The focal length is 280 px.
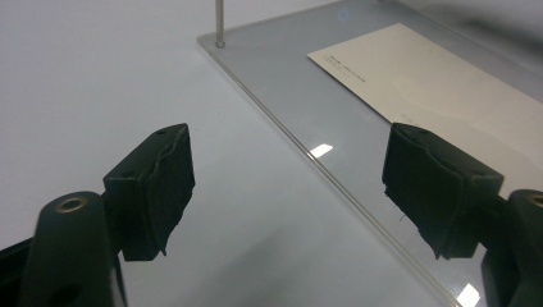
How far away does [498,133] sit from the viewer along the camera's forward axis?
7.86 inches

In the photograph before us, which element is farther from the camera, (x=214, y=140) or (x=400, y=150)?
(x=214, y=140)

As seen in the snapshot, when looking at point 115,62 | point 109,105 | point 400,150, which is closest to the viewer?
point 400,150

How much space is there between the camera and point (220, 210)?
142 millimetres

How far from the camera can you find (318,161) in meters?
0.168

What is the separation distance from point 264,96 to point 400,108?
10.2cm

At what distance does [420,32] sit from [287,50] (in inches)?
6.12

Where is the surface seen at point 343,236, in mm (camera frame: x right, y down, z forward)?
(36, 41, 140)

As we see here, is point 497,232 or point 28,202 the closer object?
point 497,232

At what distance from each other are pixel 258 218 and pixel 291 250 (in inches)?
0.90

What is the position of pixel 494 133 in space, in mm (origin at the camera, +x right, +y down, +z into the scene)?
(161, -15, 199)

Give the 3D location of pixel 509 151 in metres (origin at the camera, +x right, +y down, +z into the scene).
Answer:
(0.163, -0.001, 0.189)

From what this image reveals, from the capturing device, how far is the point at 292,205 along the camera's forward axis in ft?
0.486

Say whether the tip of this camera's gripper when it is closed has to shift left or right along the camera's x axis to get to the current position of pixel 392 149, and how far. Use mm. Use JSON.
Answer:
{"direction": "right", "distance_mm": 38}

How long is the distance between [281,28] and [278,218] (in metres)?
0.197

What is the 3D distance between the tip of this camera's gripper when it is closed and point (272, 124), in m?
0.078

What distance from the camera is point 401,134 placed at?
0.309 ft

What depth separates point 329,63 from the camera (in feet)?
0.773

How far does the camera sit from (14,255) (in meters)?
0.062

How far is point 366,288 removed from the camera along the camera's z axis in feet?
0.407

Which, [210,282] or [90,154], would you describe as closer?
[210,282]

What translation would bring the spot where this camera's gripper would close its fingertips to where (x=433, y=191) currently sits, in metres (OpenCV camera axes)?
(0.043, 0.016, -0.027)

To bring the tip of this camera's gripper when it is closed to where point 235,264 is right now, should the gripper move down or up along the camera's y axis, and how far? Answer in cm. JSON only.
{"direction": "down", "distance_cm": 5.5}

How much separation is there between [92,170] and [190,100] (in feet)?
0.244

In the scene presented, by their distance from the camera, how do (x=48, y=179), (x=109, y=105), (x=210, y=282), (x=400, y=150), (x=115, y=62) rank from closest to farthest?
(x=400, y=150) < (x=210, y=282) < (x=48, y=179) < (x=109, y=105) < (x=115, y=62)

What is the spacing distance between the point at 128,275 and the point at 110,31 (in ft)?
0.694

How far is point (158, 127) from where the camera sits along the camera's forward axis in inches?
6.83
